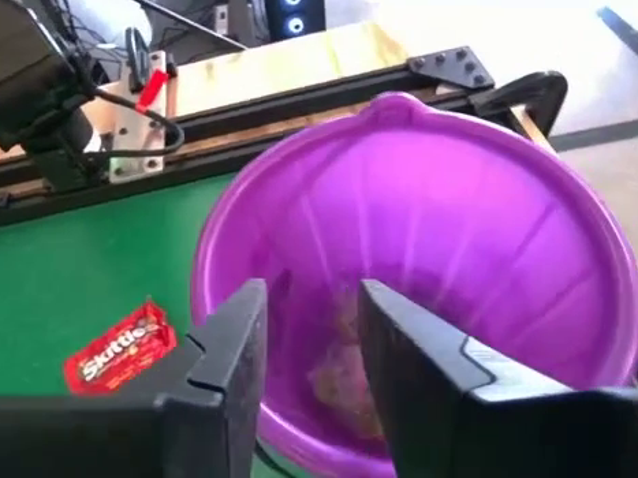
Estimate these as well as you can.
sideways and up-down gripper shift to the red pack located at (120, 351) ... 4.8 inches left, then 5.2 inches down.
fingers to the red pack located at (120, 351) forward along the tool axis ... 6.3 inches.
